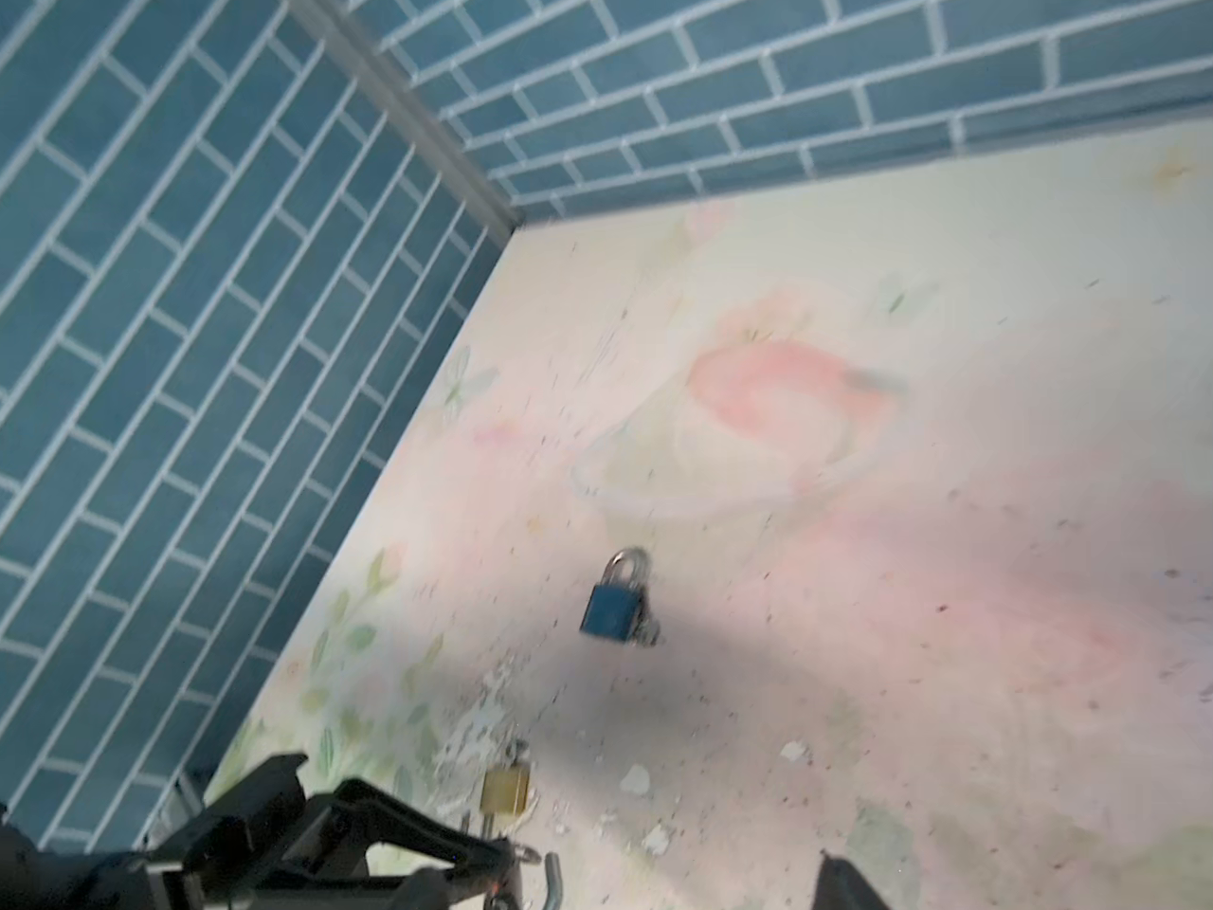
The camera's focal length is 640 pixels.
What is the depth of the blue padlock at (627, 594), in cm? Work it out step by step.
Physical size ≈ 6.9 cm
Opposite edges: (617, 641), (638, 547)
Apparent size = √((638 - 617)² + (641 - 547)²) = 96 px
Depth = focal length · physical size / apparent size = 640 · 6.9 / 96 = 46.0 cm
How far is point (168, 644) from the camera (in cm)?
68.0
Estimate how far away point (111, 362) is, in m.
0.60
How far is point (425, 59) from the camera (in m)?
0.68
